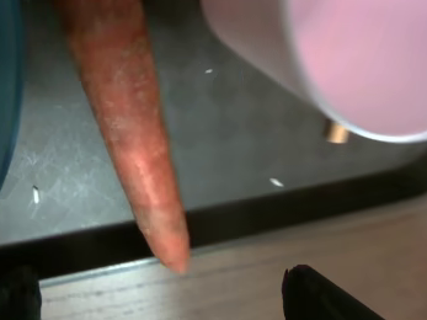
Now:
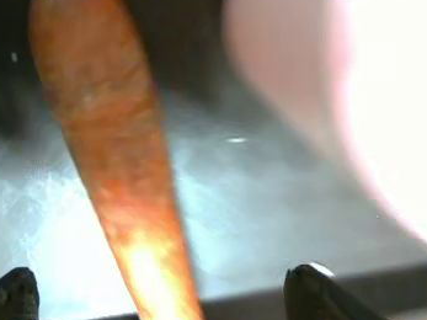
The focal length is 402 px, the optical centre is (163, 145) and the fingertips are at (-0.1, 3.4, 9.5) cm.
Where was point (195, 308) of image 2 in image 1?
[178, 205]
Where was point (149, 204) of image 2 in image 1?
[145, 114]
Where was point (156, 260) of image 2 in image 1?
[149, 161]
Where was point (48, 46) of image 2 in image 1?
out of view
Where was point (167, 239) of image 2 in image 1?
[159, 144]
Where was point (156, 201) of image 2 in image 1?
[151, 111]
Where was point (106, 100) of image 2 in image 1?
[112, 25]
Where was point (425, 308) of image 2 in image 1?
[336, 216]
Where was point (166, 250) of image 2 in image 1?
[158, 153]
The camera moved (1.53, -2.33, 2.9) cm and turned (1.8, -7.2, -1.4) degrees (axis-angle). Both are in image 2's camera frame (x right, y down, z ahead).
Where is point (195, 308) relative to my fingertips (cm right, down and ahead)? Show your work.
Match in image 1: (178, 205)
Lens distortion: small
Without the rotation = (178, 205) rotated by (-1.8, 7.2, 1.4) degrees = (228, 220)
Disparity in y = 220 − 308 = -88 px
Pixels from centre = 220 − 145 = 75 px
Depth = (focal length × move down − pixels from centre × move ahead) / disparity = (402 × (-2.33) − 75 × 2.9) / (-88) = (-936.66 − 217.5) / (-88) = -1154.16 / (-88) = 13.1 cm
Right of the camera = (x − centre x) × depth / focal length = (195 − 163) × 13.1 / 402 = 1.0 cm
Down from the camera = (y − centre y) × depth / focal length = (308 − 145) × 13.1 / 402 = 5.3 cm
Offset = (right, down, depth) − fingertips = (1.0, 5.3, 13.1) − (-0.1, 3.4, 9.5) = (1.1, 1.9, 3.6) cm
Is that point where the fingertips would close? no
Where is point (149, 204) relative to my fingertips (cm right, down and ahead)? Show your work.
Match in image 1: (145, 114)
Lens distortion: small
Without the rotation = (145, 114) rotated by (-1.8, 7.2, 1.4) degrees = (196, 127)
Disparity in y = 127 − 204 = -77 px
Pixels from centre = 127 − 145 = -18 px
Depth = (focal length × move down − pixels from centre × move ahead) / disparity = (402 × (-2.33) − (-18) × 2.9) / (-77) = (-936.66 − (-52.2)) / (-77) = -884.46 / (-77) = 11.5 cm
Right of the camera = (x − centre x) × depth / focal length = (149 − 163) × 11.5 / 402 = -0.4 cm
Down from the camera = (y − centre y) × depth / focal length = (204 − 145) × 11.5 / 402 = 1.7 cm
Offset = (right, down, depth) − fingertips = (-0.4, 1.7, 11.5) − (-0.1, 3.4, 9.5) = (-0.3, -1.7, 2.0) cm
Is that point where the fingertips would close? no
